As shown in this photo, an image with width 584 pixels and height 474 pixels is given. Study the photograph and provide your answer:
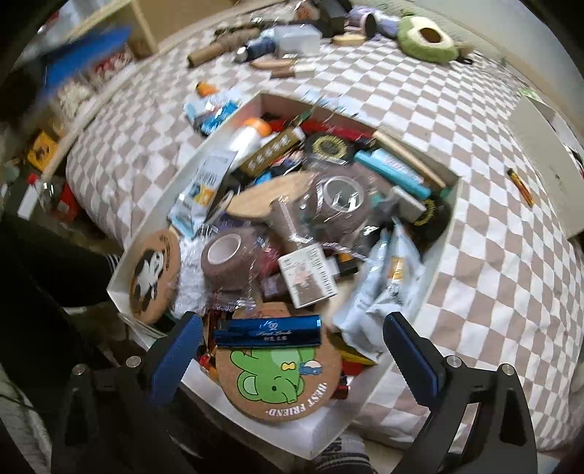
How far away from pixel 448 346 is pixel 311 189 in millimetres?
202

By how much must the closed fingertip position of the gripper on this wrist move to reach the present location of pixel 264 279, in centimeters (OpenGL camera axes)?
(-2.5, 1.3, -5.1)

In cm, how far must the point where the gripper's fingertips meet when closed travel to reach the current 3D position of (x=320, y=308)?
4.6

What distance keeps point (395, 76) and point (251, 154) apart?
383 millimetres

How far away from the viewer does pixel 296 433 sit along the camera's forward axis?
16.2 centimetres

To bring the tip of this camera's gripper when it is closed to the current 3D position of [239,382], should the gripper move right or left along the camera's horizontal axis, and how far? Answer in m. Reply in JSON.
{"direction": "left", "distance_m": 0.043}

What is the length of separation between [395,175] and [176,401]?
1.678 feet

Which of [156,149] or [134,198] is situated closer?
[134,198]

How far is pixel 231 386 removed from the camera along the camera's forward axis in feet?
0.483

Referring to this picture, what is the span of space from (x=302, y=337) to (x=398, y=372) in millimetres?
112

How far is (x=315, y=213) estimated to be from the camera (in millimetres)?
154

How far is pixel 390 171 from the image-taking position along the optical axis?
0.192 metres

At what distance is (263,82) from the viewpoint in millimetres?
335

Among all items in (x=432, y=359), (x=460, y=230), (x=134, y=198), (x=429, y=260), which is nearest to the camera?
(x=432, y=359)

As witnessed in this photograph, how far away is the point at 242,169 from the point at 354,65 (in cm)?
38.8

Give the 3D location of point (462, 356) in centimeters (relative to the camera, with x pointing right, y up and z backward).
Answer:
(17.6, -11.1, -16.8)

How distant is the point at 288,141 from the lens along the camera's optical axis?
212mm

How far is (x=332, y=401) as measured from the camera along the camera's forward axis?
7.05 inches

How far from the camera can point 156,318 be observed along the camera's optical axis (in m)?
0.160

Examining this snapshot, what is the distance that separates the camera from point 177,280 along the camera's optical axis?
0.553ft

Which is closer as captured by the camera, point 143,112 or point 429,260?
point 429,260

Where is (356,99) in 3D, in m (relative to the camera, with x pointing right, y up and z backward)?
(0.103, 0.251, -0.301)

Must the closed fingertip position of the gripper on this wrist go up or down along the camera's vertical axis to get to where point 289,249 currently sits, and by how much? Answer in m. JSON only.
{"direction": "up", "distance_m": 0.038}

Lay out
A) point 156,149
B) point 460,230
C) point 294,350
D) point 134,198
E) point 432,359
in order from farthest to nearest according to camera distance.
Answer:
point 156,149
point 134,198
point 460,230
point 294,350
point 432,359

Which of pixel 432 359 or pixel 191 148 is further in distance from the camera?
pixel 191 148

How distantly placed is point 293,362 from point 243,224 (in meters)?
0.120

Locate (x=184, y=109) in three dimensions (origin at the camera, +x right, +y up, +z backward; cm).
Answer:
(-18.4, 23.8, -29.0)
